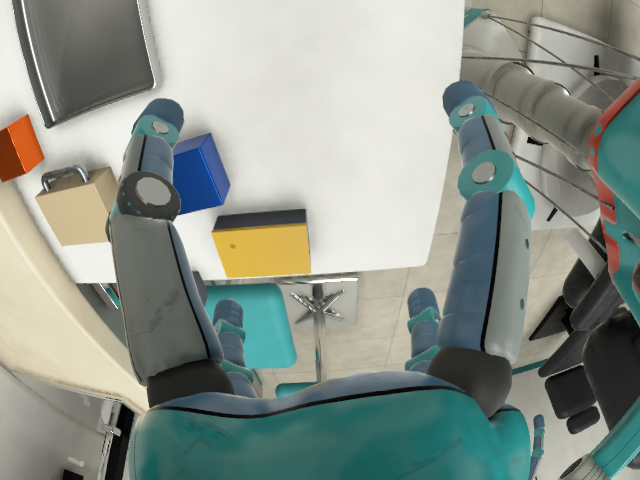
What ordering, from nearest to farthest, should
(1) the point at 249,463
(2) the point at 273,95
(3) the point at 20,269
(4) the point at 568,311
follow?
(1) the point at 249,463
(2) the point at 273,95
(3) the point at 20,269
(4) the point at 568,311

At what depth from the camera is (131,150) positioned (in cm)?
6.6

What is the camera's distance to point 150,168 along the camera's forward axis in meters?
0.064

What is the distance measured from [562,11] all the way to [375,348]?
252.5 centimetres

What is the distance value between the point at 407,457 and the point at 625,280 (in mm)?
614

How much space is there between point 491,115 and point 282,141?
0.322m

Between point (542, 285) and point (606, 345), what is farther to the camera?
point (542, 285)

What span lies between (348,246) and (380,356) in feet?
7.337

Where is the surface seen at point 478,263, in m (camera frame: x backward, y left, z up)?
(-0.050, -0.028, -0.004)

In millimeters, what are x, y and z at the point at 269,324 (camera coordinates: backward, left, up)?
(-864, 147, -245)

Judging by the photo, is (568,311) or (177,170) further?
(568,311)

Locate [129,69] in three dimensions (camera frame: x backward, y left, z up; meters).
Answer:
(-0.280, 0.228, 0.204)

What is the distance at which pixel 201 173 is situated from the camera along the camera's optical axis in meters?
0.332

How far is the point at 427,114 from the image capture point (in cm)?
34.6

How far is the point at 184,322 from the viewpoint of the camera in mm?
47

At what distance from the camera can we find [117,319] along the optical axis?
0.747m

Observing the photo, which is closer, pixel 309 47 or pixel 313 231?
pixel 309 47

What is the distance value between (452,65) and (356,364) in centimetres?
255.8

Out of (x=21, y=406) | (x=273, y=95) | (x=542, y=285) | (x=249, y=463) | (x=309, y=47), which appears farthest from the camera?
(x=542, y=285)

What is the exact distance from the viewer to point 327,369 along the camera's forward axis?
1.537 metres

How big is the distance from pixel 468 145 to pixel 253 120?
322 mm

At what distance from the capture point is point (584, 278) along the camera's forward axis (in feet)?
2.972

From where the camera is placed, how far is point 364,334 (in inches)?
86.21
